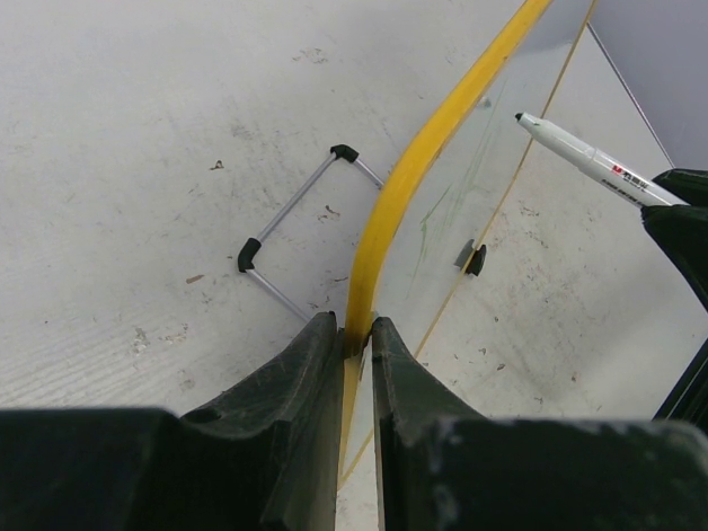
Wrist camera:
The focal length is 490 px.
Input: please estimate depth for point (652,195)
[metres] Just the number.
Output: 0.174
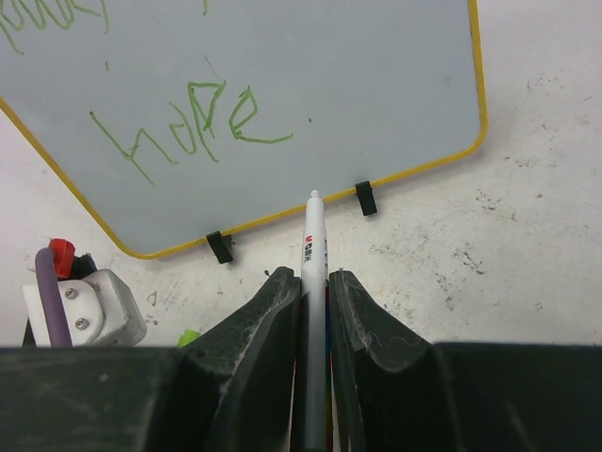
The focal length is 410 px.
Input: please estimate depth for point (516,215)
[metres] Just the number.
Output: 0.336
